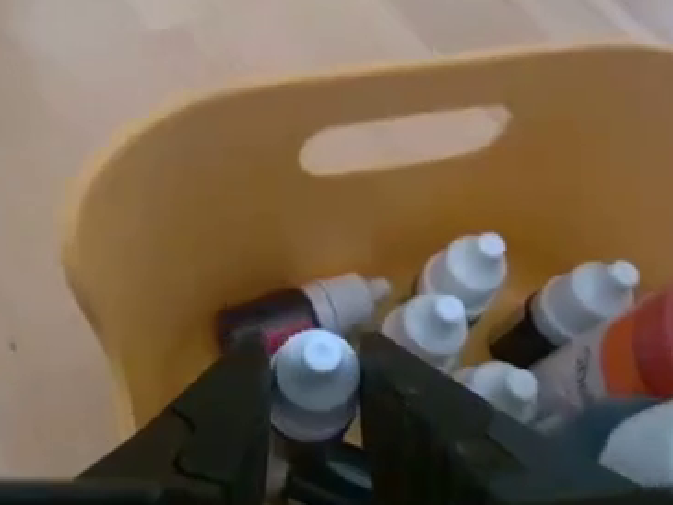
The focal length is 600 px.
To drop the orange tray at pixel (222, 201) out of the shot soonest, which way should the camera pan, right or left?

Right.

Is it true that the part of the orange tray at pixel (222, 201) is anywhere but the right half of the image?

Yes.

